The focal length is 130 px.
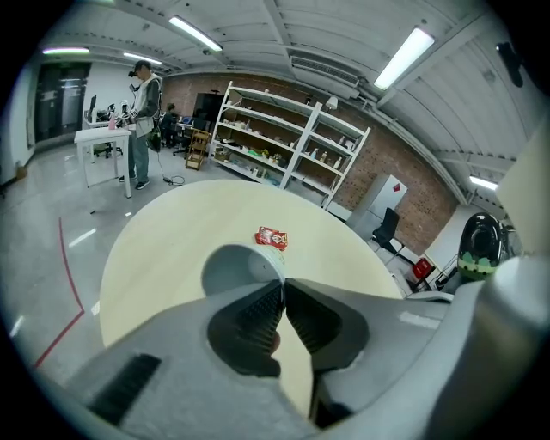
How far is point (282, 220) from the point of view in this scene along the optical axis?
0.512 m

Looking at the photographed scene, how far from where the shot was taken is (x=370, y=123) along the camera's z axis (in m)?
2.190

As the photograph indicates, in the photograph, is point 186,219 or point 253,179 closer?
point 186,219

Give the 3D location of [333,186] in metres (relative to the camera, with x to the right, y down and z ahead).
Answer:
(1.218, -0.684, 2.746)

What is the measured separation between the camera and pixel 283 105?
7.601ft

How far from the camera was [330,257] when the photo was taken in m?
0.436

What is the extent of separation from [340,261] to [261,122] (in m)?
3.444

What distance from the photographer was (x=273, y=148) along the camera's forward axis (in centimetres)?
288.1

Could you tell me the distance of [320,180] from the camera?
114.58 inches

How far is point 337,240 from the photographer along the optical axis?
56.5 centimetres

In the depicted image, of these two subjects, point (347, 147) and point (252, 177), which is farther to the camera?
point (252, 177)

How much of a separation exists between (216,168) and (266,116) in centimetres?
159.0

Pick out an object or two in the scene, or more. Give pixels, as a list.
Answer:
- person (143,117)
- white desk (101,137)
- white paper cup (243,266)

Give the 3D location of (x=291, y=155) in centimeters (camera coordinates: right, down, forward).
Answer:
(28.7, -143.2, 285.0)

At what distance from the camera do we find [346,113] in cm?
224.4

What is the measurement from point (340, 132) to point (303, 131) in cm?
100.8

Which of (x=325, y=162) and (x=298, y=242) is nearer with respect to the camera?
(x=298, y=242)

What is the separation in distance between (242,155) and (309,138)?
174.5cm
